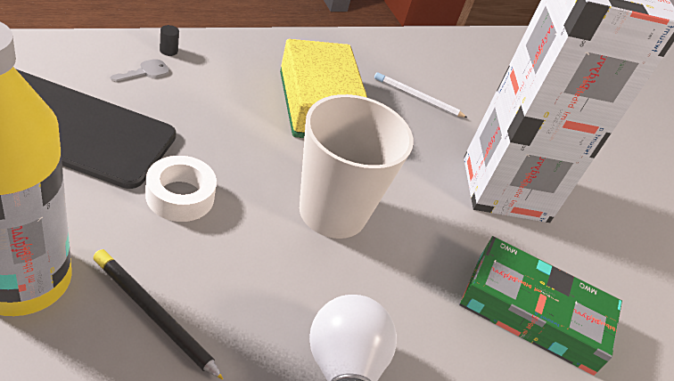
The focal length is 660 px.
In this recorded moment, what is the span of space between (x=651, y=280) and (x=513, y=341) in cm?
16.1

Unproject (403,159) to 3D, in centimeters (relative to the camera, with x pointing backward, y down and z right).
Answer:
(-46.0, -2.1, 4.6)

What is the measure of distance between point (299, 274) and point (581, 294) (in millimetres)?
210

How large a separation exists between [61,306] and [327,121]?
225mm

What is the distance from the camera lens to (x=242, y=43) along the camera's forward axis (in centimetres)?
66.9

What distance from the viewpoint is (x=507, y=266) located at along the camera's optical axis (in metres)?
0.496

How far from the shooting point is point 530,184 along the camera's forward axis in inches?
21.64

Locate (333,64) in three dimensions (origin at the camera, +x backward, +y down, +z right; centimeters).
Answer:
(-61.1, -11.6, -0.3)

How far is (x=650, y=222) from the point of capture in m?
0.616

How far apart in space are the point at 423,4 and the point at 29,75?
1926mm

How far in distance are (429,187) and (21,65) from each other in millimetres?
367

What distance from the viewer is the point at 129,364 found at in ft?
1.328

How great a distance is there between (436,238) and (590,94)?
0.160m

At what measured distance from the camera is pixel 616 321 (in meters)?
0.482

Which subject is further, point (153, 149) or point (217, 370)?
point (153, 149)

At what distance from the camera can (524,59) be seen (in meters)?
0.517

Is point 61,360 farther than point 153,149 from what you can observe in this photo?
No

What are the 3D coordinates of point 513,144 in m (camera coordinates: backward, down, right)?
(-0.519, -0.036, 0.138)

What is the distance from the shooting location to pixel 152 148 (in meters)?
0.526

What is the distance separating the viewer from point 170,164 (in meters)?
0.503
